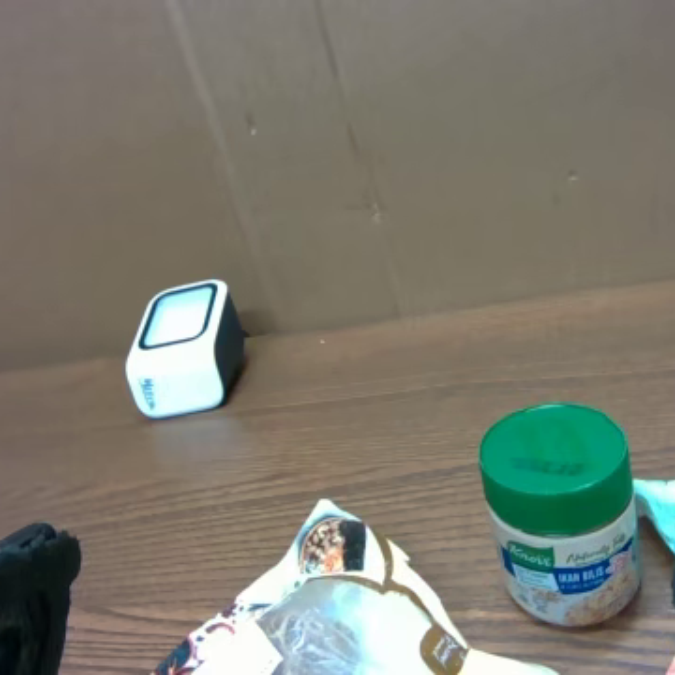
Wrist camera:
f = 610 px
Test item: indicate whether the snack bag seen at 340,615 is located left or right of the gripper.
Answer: left
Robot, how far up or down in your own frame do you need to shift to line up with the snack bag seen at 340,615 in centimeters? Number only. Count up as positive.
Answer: -16.6
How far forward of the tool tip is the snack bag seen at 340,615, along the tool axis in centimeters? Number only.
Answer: 13.1
